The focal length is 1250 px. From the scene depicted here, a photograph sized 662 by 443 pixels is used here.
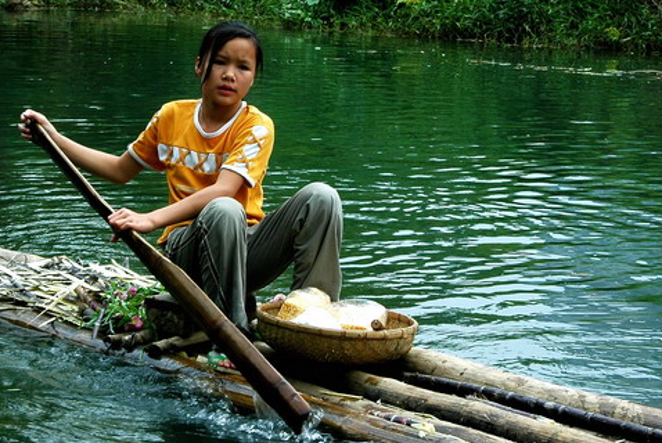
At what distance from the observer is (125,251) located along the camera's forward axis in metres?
6.25

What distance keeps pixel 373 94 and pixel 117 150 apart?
13.0 ft

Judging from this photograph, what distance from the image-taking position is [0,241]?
6314 mm

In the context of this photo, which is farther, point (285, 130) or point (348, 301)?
point (285, 130)

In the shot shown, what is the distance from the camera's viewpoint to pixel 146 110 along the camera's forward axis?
428 inches

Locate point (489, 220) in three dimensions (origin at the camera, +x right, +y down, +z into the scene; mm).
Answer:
(886, -4, 7011)

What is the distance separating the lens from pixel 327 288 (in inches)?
165

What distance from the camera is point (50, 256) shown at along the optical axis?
6.07 m

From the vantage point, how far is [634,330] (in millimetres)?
5135

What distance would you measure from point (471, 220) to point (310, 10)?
13654 mm

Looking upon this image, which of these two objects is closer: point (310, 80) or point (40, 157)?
point (40, 157)

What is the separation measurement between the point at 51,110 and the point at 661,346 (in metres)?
7.01

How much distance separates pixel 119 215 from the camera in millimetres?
3797

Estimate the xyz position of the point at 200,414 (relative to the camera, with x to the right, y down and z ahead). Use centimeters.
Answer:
(-42, 62, 405)

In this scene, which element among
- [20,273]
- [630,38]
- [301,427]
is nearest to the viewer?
[301,427]

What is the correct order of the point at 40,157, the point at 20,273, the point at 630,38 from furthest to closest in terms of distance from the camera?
the point at 630,38, the point at 40,157, the point at 20,273

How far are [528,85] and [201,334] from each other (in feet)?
30.8

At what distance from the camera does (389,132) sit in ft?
33.1

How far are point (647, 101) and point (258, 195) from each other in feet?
27.0

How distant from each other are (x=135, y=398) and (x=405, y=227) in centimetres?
287

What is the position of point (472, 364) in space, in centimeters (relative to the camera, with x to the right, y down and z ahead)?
(46, 46, 404)

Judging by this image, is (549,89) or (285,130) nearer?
(285,130)

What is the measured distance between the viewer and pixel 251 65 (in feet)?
13.5
